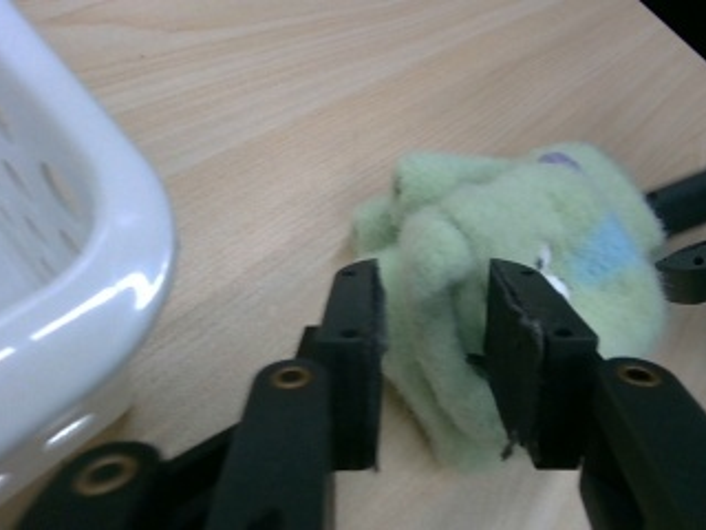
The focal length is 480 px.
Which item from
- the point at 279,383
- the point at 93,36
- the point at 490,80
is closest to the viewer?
the point at 279,383

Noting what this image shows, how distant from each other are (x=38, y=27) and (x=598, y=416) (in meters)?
0.194

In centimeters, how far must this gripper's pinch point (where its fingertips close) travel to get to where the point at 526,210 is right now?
3.6

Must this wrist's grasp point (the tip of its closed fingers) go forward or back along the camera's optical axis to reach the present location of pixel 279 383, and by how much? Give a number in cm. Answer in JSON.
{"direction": "back", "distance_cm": 4.1}

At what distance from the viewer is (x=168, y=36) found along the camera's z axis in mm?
178

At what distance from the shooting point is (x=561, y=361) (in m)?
0.069

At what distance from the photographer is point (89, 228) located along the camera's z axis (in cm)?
5.3

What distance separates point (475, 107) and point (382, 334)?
15.7 centimetres

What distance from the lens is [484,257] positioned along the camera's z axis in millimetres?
110

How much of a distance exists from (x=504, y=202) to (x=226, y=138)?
9.7 cm

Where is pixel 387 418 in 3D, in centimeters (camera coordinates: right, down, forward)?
(1.0, 4.4, 13.7)

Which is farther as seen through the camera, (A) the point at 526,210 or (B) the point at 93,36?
(B) the point at 93,36

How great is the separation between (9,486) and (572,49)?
30.9 centimetres

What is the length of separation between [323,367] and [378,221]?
0.084 m

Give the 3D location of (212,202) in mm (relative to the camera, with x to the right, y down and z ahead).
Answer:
(-43, -19, 152)

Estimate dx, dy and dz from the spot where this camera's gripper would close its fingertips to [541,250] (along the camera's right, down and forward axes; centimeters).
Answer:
(2.8, -1.1, 0.6)

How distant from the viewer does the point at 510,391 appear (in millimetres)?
84

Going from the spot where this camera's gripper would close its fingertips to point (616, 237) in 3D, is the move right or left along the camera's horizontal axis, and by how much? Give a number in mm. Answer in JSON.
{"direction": "right", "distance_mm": 54}

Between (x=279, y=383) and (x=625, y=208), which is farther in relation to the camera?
(x=625, y=208)

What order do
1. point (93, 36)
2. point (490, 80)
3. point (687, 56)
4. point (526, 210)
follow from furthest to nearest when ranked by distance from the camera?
point (687, 56) → point (490, 80) → point (93, 36) → point (526, 210)

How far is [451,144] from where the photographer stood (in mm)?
198

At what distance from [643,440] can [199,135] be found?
15.2 centimetres

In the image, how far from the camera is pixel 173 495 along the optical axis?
0.206 feet

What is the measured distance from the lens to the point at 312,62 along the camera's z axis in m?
0.195

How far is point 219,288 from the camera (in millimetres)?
140

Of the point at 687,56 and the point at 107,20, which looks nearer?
the point at 107,20

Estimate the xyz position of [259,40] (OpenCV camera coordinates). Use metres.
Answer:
(-0.036, -0.088, 0.192)
